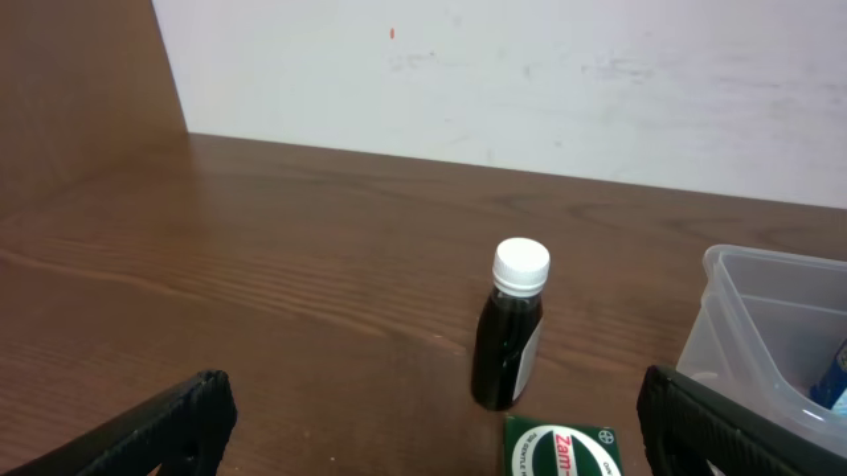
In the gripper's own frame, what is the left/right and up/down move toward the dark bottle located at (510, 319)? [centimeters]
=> It's 4.7 cm to the right and 7.6 cm down.
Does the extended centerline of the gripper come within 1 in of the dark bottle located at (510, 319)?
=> no
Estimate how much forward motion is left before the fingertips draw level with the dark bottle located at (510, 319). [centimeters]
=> Roughly 12.8 cm ahead of the tips.
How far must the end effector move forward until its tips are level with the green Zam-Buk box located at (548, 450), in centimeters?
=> Something like 8.4 cm.
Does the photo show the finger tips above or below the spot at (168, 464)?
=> In the photo, the finger tips are above the spot at (168, 464).
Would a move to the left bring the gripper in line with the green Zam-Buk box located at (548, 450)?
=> no
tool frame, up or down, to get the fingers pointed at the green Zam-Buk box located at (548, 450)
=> The gripper should go down.
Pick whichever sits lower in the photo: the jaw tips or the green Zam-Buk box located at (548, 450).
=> The green Zam-Buk box located at (548, 450) is lower in the photo.
